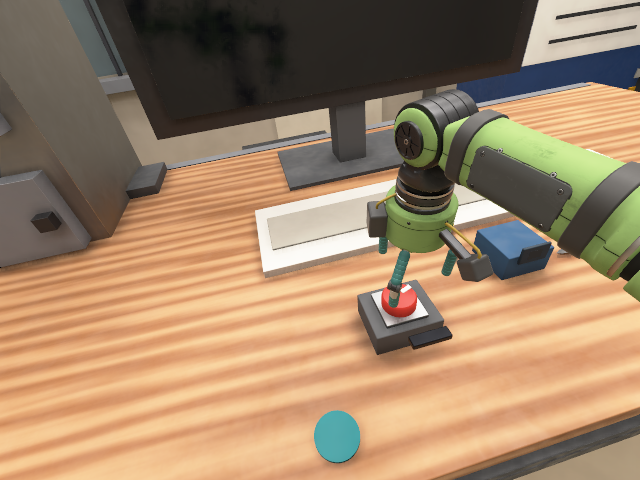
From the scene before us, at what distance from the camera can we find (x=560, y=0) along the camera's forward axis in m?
1.736

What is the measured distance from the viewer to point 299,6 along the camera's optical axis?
796 mm

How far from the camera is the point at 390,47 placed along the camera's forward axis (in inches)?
35.54

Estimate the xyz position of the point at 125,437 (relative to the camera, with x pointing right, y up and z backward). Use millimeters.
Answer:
(-298, -303, -476)

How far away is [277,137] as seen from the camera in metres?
3.420

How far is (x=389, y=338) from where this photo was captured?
0.510 metres

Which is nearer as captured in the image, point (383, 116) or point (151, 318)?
point (151, 318)

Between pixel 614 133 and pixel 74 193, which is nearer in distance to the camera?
pixel 74 193

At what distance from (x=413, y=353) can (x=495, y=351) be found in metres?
0.133

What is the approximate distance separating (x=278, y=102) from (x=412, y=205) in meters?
0.734

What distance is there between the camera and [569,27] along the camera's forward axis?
183.7cm

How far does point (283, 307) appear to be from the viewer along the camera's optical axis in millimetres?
640

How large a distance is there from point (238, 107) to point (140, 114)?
2688 millimetres

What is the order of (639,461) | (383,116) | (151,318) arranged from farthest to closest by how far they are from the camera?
(383,116) → (639,461) → (151,318)

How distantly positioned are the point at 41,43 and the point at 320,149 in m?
0.851

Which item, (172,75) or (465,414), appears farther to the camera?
(172,75)

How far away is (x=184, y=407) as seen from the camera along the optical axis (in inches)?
19.74

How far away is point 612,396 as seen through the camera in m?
0.445

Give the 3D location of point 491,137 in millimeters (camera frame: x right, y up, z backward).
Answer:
(133, 80, -241)

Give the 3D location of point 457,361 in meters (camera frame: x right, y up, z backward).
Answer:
(0.226, -0.200, -0.510)

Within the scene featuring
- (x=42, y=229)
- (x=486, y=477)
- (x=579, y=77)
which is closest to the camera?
(x=486, y=477)

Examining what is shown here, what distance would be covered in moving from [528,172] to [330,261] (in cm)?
53.2

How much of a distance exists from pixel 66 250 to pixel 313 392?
0.811 m
